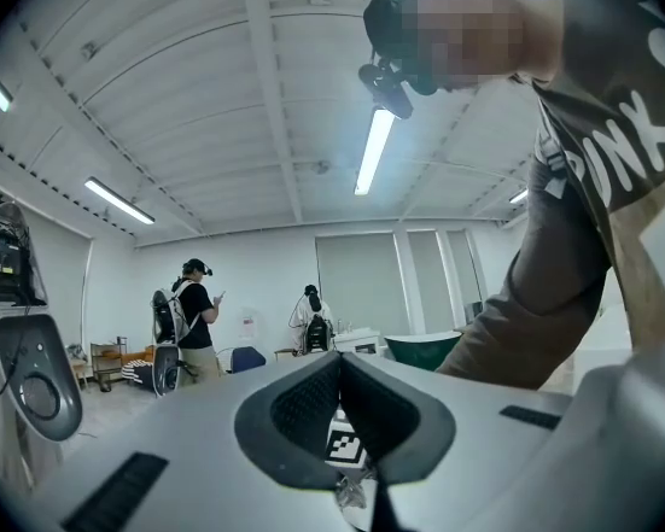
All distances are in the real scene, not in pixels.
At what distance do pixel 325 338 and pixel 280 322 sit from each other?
113.8cm

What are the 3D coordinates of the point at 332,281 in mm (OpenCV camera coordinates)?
(0, 282, 3241)

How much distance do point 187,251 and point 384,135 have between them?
376.2 centimetres

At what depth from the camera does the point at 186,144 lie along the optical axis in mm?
1388

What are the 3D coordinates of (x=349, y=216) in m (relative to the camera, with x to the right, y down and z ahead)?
(0.306, -0.902, 3.232)

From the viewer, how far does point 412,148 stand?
190.9 centimetres

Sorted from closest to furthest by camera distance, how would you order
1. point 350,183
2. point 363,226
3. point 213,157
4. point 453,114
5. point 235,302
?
point 453,114 → point 213,157 → point 350,183 → point 235,302 → point 363,226

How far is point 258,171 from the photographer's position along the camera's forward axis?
6.776 feet

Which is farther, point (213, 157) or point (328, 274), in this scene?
point (328, 274)

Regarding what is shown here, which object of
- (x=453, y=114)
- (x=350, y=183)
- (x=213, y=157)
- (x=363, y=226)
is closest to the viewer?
(x=453, y=114)

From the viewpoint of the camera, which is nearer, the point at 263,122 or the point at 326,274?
the point at 263,122

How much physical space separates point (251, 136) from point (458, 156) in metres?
2.583

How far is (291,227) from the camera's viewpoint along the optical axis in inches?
131.14

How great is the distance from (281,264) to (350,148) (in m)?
2.142

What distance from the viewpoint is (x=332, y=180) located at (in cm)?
243.6

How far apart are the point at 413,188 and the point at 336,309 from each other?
7.978ft

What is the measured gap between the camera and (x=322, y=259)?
3.311m

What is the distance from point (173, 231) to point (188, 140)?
92.91 inches

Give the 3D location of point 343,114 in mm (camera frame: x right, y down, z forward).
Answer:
(100, -1459, 1442)

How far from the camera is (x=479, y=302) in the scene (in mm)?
3185

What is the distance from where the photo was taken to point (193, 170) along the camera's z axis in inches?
69.45

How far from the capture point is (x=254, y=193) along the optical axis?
96.76 inches

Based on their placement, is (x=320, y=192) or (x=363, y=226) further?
(x=363, y=226)
